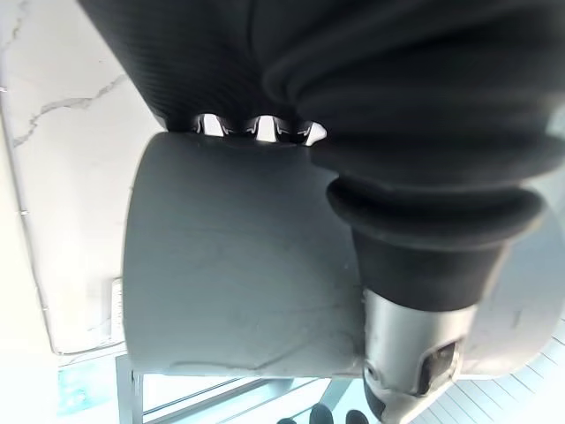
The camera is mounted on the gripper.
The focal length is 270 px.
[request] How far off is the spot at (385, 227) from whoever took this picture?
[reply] 5.3 cm, roughly.
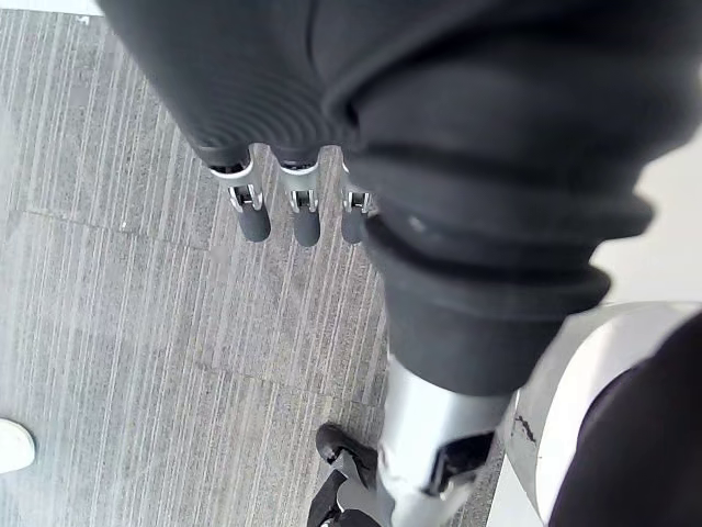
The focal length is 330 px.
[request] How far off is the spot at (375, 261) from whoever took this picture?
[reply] 7.3 cm, roughly.
